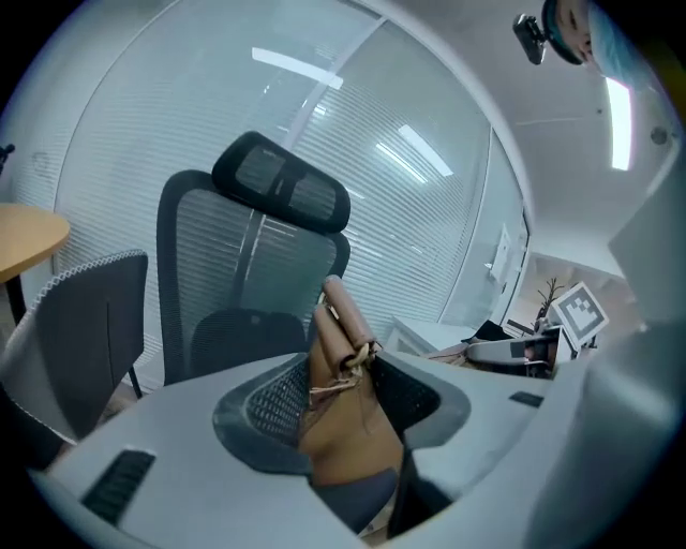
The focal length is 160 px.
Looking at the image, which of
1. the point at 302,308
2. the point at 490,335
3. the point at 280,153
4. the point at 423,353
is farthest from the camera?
the point at 490,335

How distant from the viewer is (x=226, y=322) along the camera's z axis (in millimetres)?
320

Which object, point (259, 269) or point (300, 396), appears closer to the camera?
point (300, 396)

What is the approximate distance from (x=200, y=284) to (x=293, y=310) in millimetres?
243

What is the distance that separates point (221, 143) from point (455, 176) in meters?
1.071

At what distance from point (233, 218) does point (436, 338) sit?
0.841 meters

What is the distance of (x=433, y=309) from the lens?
89.8cm

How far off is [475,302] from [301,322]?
1416 millimetres

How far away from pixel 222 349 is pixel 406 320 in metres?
0.750

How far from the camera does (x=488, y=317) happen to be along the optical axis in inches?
56.04

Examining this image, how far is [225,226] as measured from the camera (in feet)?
1.020

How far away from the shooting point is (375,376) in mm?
100

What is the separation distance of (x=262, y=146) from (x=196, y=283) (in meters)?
0.340

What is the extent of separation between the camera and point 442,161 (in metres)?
0.657

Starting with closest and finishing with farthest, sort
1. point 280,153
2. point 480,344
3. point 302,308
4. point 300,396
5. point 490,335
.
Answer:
point 300,396, point 480,344, point 280,153, point 302,308, point 490,335

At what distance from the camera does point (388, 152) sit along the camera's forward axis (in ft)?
1.796

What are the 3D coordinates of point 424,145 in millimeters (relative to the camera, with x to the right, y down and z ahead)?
(385, -612, 597)

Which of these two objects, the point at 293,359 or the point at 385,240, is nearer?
the point at 293,359

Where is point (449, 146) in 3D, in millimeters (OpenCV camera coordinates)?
(582, -704, 654)

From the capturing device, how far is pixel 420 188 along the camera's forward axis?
645 millimetres

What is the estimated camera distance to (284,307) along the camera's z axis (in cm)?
42.4

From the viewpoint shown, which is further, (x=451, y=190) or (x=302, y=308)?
(x=451, y=190)

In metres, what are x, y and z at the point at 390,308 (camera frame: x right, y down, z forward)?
(0.226, 0.162, 0.749)
